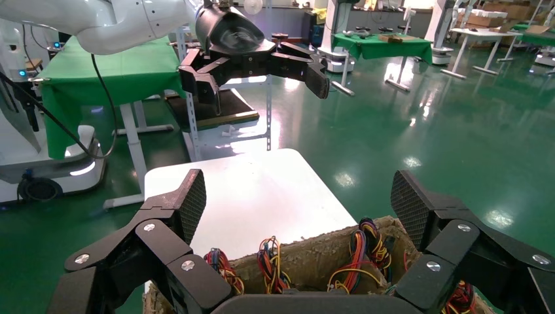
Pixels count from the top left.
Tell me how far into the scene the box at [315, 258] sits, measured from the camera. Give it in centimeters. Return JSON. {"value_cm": 42.1}
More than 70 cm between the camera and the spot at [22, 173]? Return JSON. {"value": true}
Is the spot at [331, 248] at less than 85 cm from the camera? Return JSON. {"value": true}
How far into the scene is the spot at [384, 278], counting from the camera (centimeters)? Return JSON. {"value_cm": 41.1}
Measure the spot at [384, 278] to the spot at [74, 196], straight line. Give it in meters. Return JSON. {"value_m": 1.882}
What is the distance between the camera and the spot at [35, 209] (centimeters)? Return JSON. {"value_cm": 159.7}
